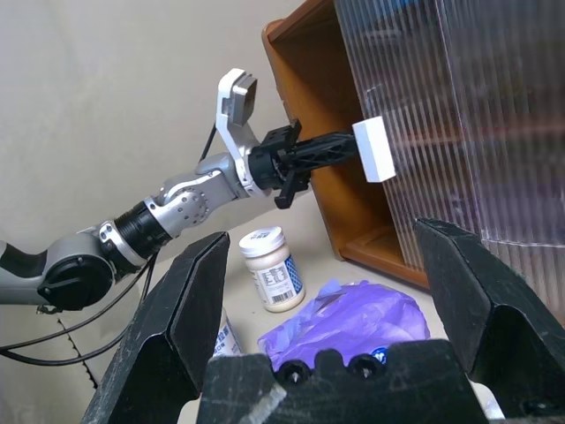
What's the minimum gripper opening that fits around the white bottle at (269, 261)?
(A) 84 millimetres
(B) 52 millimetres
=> B
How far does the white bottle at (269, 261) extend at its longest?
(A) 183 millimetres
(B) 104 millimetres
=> B
